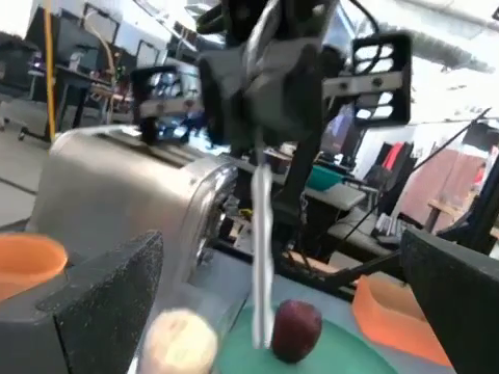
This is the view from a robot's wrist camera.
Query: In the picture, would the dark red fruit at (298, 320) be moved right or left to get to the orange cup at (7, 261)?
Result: left
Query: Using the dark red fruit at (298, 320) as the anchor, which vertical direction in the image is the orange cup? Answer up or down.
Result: up
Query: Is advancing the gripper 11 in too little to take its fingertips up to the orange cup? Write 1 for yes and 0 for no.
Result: 0
